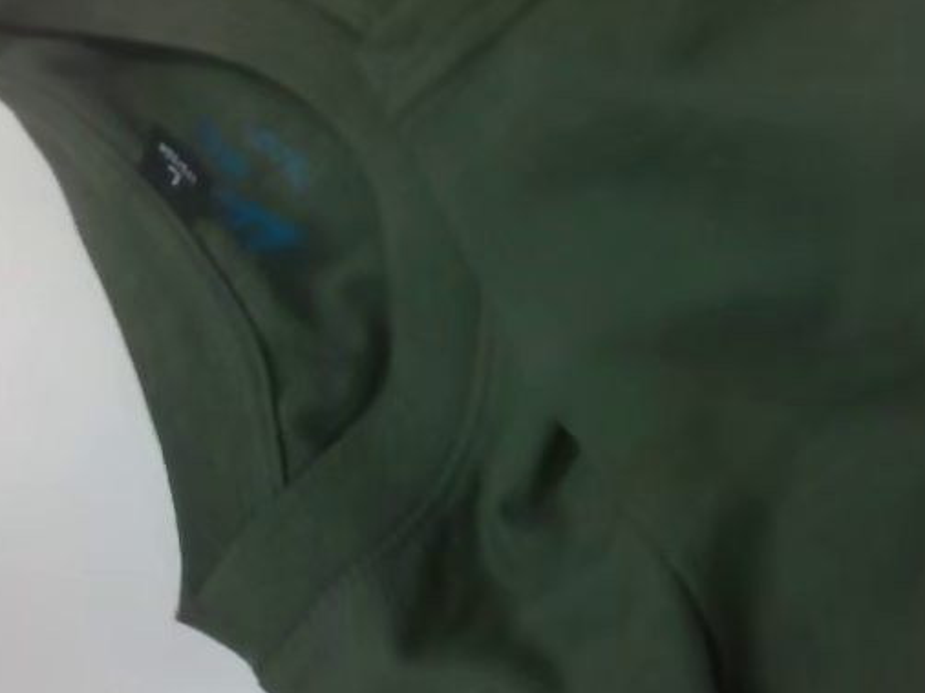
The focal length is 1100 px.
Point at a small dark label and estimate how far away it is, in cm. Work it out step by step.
Position in the image: (174, 172)
Edges: (146, 144), (208, 206)
Apparent span = sqrt((208 - 146)^2 + (206 - 144)^2) = 88 px
True span: about 1.9 cm
Distance from the camera = focal length * true span / apparent span = 1100 * 1.9 / 88 = 23.8 cm
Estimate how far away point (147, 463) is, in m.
0.256
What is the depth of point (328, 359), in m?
0.239
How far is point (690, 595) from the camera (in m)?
0.216
